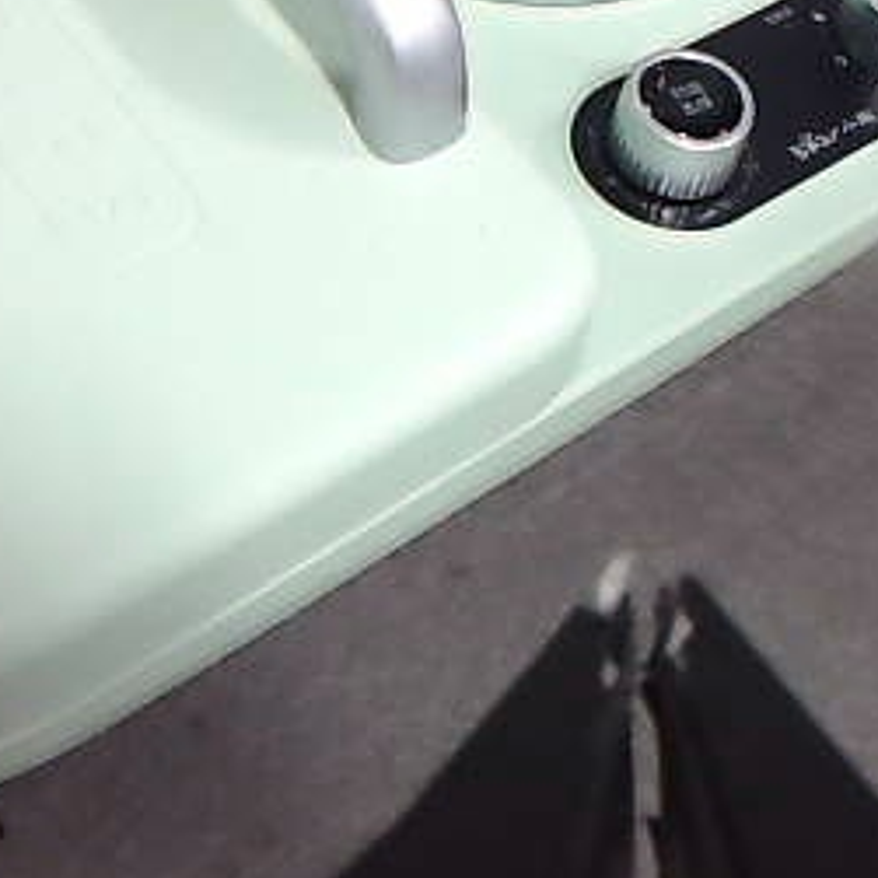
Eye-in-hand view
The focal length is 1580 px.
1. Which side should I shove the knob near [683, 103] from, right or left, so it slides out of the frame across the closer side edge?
Left.
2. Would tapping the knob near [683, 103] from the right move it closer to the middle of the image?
Yes.
